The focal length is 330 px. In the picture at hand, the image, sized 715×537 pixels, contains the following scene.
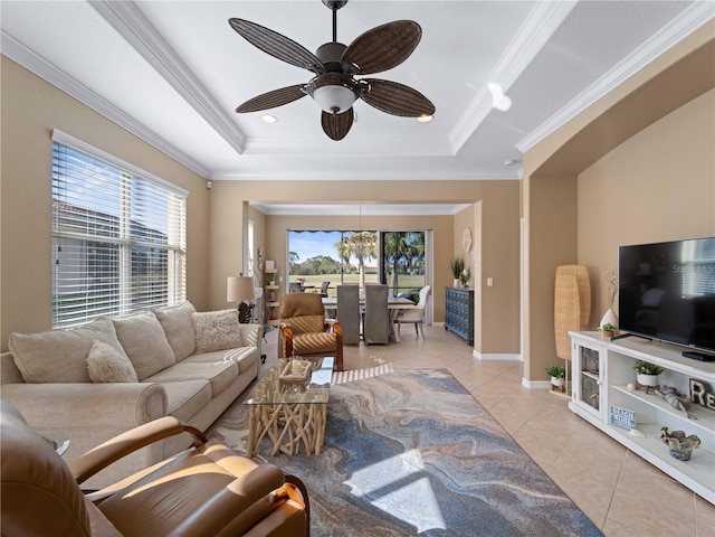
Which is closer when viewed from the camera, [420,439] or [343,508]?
[343,508]

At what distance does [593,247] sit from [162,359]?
433 cm

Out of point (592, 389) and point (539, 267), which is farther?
point (539, 267)

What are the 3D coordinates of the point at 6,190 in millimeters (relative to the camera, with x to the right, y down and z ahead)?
(-2190, -484, 2080)

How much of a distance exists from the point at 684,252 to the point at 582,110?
54.3 inches

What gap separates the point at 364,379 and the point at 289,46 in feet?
11.3

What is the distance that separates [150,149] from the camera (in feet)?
11.6

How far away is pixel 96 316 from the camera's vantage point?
282 cm

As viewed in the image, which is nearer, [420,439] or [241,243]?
[420,439]

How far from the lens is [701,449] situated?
2256mm

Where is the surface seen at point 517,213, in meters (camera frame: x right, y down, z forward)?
(2.30, -0.79, 4.80)

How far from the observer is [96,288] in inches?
111

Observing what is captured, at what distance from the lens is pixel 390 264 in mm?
8461

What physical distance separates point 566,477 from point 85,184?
13.6 feet

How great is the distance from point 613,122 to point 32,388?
14.7 feet

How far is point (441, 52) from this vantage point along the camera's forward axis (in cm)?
245

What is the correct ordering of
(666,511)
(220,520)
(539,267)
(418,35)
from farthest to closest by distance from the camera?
(539,267) > (666,511) > (418,35) > (220,520)

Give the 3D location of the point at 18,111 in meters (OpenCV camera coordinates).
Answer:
(-2.19, -1.02, 2.16)

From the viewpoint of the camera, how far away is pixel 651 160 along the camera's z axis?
276cm

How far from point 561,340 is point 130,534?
3.78 meters

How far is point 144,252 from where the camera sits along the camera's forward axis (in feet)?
11.5

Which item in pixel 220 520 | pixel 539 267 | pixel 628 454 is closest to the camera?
pixel 220 520

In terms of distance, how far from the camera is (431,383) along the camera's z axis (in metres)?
3.92
